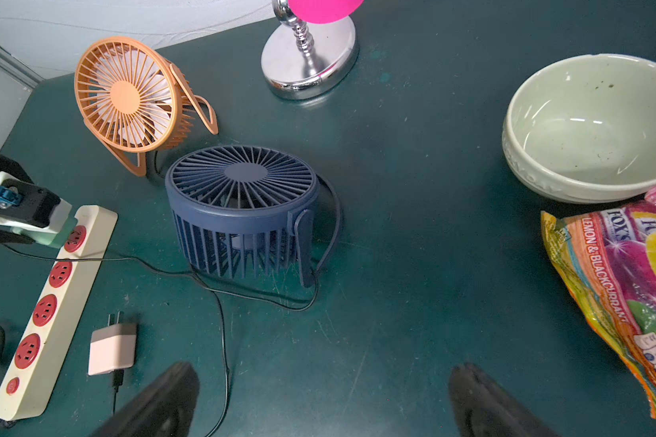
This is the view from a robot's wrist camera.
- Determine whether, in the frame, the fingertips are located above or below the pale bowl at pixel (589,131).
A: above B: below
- B
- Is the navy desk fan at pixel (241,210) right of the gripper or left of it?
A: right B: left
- B
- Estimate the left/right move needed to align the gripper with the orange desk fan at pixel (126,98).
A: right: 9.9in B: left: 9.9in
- B
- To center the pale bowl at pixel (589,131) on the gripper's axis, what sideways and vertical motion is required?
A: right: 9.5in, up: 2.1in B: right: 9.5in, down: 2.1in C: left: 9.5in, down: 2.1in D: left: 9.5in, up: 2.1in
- A
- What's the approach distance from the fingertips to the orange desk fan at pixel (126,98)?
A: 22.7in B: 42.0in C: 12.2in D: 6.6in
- C
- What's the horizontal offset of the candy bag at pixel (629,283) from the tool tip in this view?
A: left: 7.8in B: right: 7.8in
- B
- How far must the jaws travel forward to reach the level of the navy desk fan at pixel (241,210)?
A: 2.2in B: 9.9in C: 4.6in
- C
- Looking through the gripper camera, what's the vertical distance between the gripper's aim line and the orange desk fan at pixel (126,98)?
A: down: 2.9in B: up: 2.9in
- B
